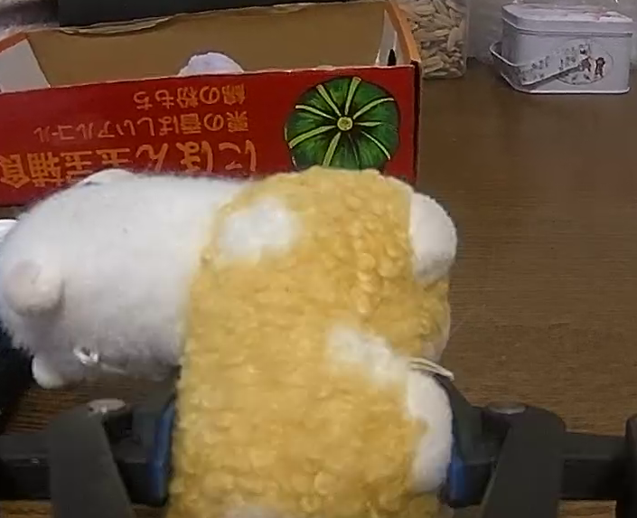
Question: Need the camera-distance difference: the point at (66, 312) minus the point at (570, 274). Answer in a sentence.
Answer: That's about -14.1 cm.

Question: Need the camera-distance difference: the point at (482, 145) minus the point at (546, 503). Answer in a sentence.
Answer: That's about 34.6 cm.

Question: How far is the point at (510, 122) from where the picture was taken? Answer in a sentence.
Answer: That's 45.1 cm.

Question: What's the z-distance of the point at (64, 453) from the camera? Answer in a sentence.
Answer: The camera is 8.2 cm from the point at (64, 453).

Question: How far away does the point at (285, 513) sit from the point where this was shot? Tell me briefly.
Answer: Looks like 9.2 cm.

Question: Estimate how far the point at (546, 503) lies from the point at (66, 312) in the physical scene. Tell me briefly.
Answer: ~10.6 cm

